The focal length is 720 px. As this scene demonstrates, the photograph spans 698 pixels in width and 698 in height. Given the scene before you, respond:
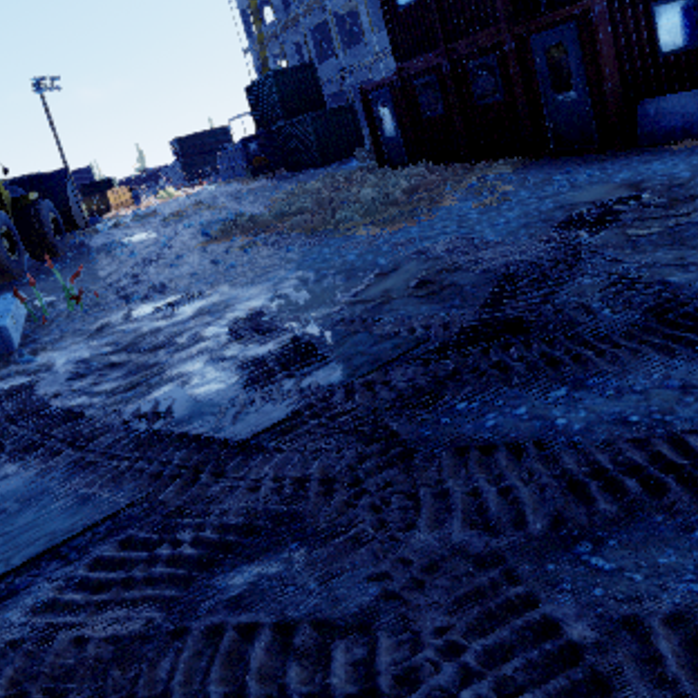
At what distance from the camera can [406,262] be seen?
8225mm

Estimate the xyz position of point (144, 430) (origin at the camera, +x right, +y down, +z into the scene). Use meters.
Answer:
(-1.48, 0.56, 5.23)

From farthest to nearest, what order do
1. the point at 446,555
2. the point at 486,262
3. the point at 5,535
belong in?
the point at 486,262
the point at 5,535
the point at 446,555

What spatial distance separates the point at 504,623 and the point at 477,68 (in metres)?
14.3

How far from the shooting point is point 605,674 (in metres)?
2.18

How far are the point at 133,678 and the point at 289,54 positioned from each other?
4745cm

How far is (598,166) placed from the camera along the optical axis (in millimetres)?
11200

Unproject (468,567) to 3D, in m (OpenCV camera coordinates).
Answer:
(0.47, 0.84, 2.90)

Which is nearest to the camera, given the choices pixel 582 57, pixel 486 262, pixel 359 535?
pixel 359 535

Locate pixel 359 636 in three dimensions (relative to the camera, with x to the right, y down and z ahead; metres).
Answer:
(0.03, 1.02, 2.69)

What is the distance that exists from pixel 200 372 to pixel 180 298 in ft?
12.1

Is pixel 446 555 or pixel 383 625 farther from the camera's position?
pixel 446 555

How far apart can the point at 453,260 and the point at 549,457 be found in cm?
435

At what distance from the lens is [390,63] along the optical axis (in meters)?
34.1

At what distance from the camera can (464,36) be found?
48.9 feet

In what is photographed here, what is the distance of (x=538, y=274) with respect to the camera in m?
6.33

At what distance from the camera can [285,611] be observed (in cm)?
301

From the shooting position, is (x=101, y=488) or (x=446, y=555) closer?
(x=446, y=555)

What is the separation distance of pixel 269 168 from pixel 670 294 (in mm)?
33728

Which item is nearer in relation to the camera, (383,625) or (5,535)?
(383,625)

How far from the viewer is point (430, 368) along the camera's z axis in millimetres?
5023

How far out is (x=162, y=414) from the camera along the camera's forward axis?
5.48 meters

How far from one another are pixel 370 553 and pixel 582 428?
53.9 inches
